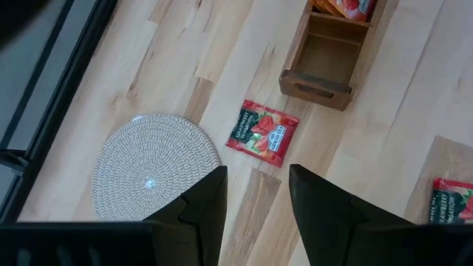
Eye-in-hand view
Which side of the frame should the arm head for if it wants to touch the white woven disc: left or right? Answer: left
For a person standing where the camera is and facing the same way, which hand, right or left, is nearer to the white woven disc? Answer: left
